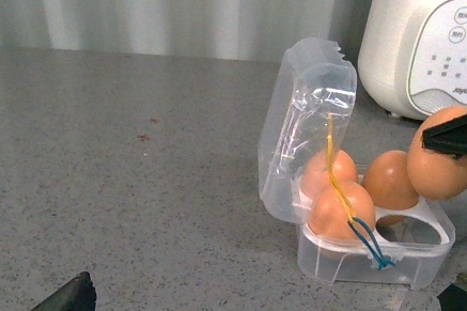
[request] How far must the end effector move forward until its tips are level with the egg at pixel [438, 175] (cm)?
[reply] 13.9 centimeters
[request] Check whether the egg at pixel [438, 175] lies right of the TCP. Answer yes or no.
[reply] yes
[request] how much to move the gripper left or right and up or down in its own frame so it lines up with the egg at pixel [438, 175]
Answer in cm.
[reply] right: 11.1 centimeters and down: 4.1 centimeters
